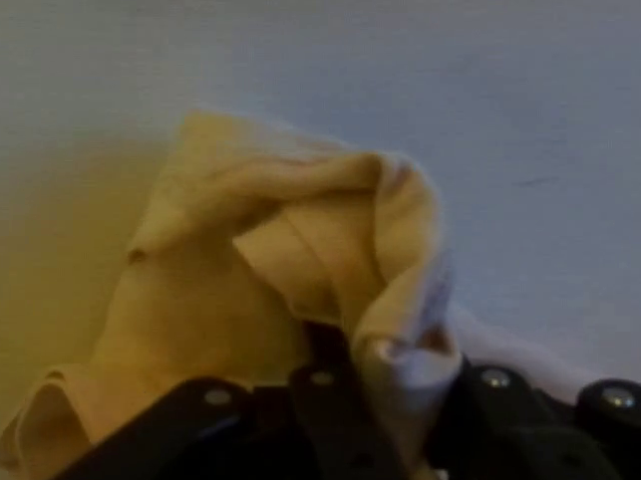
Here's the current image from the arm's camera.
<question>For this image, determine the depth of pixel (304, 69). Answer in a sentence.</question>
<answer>Along the camera's viewing axis, pixel (304, 69) is 7.8 inches out.</answer>
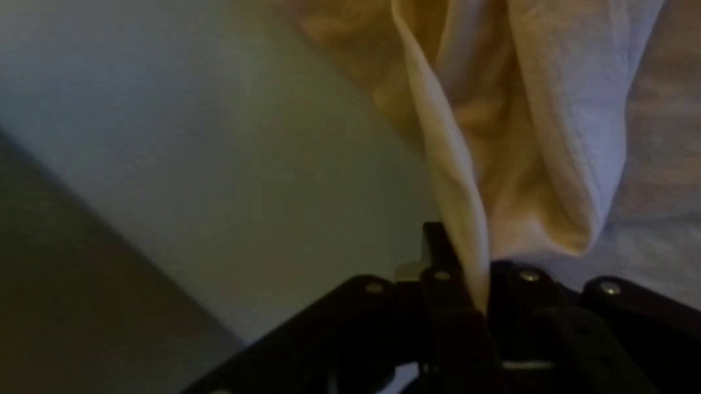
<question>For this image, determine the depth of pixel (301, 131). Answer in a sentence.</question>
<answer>Along the camera's viewing axis, pixel (301, 131) is 8.3 inches out.</answer>
